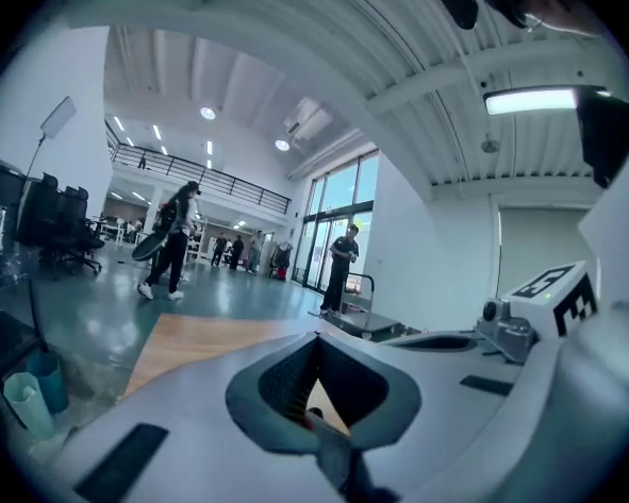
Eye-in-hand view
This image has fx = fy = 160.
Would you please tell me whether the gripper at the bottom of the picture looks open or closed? Its tips look closed
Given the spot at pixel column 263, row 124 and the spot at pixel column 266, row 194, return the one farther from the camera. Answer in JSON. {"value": "spot at pixel column 266, row 194"}
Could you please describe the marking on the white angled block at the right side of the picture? Black-and-white square marker patterns
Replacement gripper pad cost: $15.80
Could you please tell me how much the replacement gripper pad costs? The replacement gripper pad costs $15.80.
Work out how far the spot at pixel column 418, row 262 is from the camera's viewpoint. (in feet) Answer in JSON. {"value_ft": 8.6}
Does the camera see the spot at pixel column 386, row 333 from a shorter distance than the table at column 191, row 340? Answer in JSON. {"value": false}
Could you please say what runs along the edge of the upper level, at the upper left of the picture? A dark railing
